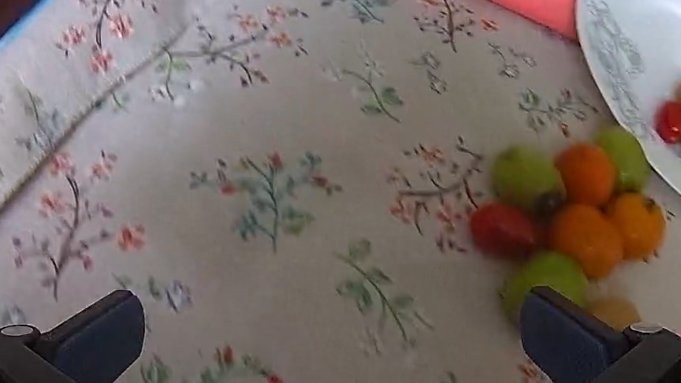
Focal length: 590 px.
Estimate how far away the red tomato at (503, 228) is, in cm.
23.4
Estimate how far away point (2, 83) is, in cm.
20.5
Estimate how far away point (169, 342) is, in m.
0.192
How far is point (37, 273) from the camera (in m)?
0.196
